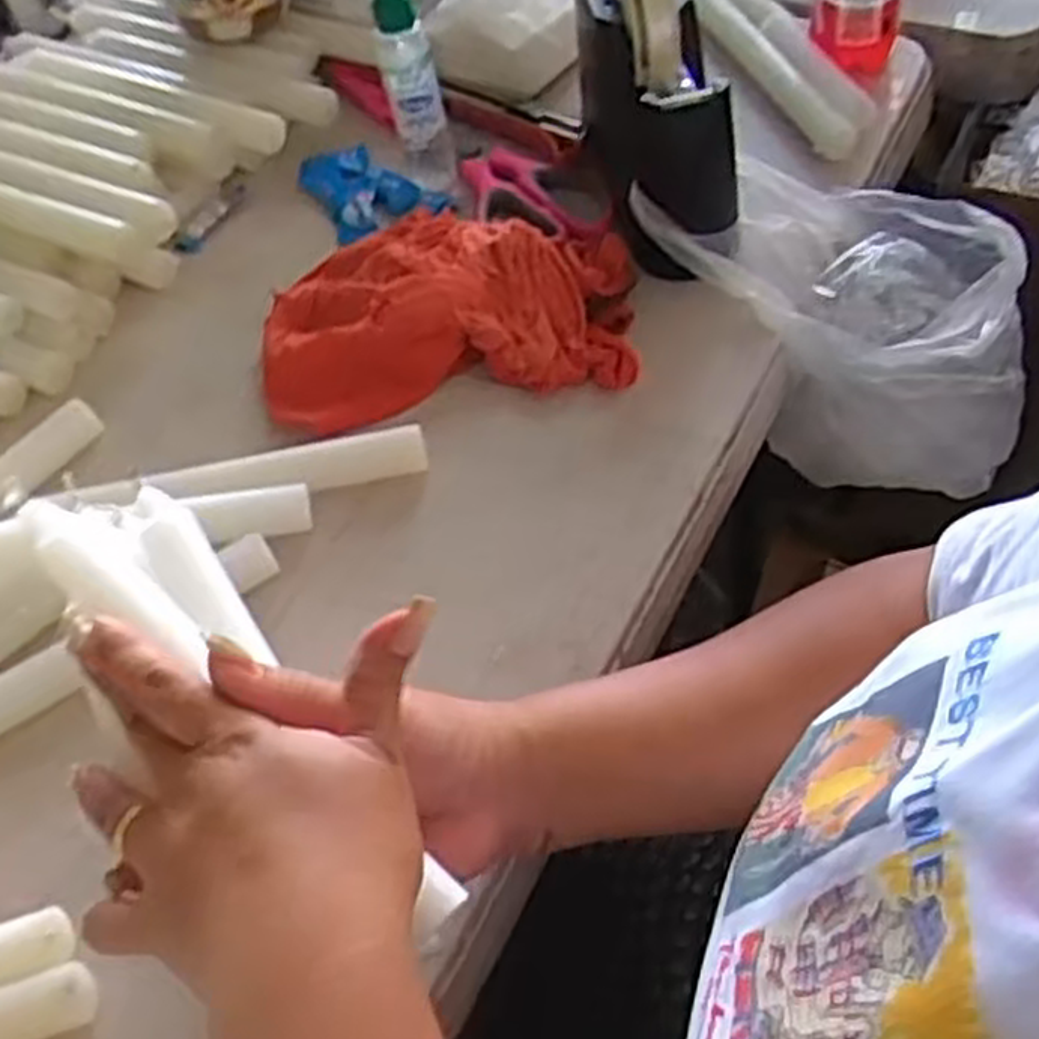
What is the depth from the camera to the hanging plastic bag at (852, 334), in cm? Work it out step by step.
Edges: (645, 231), (1018, 231)
Actual size across the line of sight: about 21.3 cm
Size in pixels = 1018 - 645 = 373 px
Focal length: about 1120 px
Distance from the camera = focal length * actual size / size in pixels = 1120 * 21.3 / 373 = 64.0 cm
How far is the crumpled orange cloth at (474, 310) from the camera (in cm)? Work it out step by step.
Edges: (260, 343), (633, 283)
Actual size across the line of sight: about 19.7 cm
Size in pixels = sqrt((633 - 260)^2 + (343 - 283)^2) = 378 px
Distance from the camera = focal length * actual size / size in pixels = 1120 * 19.7 / 378 = 58.4 cm
